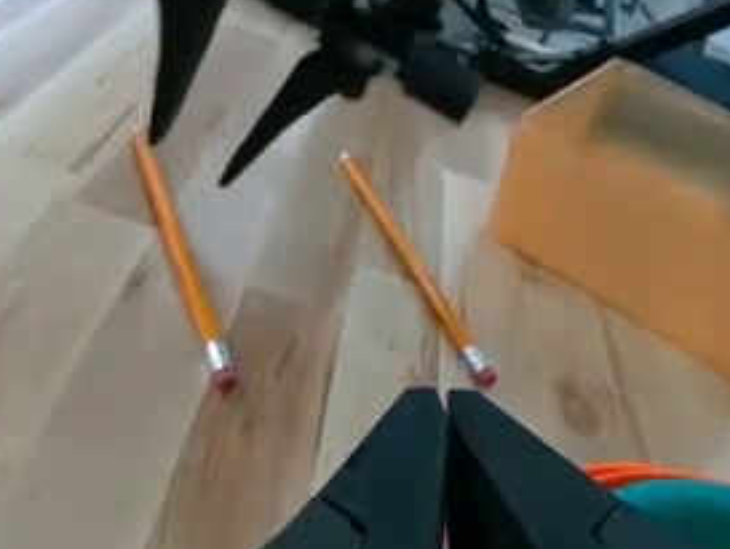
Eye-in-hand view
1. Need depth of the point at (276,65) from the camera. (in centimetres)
approx. 57.6 centimetres
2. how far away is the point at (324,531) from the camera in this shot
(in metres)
approx. 0.069 metres
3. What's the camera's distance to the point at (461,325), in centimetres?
approx. 38.3 centimetres
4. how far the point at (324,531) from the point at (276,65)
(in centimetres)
approx. 53.5 centimetres
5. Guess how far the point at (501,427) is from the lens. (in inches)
approx. 3.6 inches
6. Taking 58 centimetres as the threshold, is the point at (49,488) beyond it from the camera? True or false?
false
